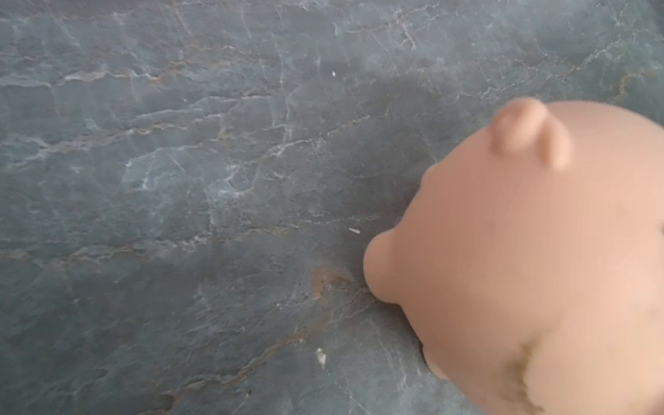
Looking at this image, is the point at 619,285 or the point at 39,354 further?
the point at 39,354

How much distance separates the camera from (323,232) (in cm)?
16.5

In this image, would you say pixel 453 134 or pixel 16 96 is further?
pixel 453 134

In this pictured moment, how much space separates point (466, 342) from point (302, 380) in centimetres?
6.8

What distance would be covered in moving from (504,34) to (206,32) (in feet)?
0.639

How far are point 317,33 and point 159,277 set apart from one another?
12.6cm

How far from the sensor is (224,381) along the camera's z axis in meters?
0.134

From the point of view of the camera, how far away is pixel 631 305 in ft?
0.290

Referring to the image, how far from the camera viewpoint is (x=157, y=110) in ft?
0.492

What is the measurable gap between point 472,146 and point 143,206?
0.111 metres

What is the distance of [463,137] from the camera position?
218 millimetres

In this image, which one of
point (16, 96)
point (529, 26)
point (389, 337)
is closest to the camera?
point (16, 96)

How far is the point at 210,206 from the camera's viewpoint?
148 millimetres

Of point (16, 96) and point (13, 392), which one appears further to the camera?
point (16, 96)

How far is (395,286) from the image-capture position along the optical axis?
0.140m

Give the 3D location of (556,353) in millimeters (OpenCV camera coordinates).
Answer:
(58, 35, 93)

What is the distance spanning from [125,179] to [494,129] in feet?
0.398

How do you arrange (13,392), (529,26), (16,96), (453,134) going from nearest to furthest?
(13,392) → (16,96) → (453,134) → (529,26)

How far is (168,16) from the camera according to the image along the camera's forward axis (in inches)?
6.37

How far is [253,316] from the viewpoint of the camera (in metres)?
0.144

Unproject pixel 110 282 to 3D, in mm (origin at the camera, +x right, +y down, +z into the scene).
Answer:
(-71, 23, 128)

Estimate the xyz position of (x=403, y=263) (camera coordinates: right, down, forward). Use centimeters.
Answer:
(2.4, 1.8, 12.6)

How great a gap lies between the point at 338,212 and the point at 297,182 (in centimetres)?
2.2
